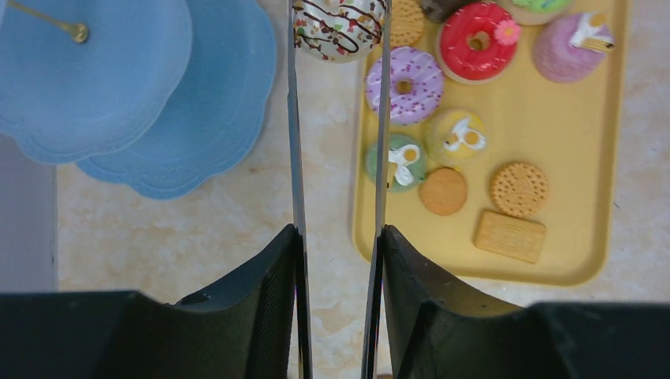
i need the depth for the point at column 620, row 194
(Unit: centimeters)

29.8 centimeters

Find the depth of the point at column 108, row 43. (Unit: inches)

10.1 inches

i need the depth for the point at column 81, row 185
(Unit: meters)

0.384 meters

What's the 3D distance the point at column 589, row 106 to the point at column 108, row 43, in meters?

0.399 meters

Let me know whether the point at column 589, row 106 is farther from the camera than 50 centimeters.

no

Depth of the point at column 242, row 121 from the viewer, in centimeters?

34.1 centimeters

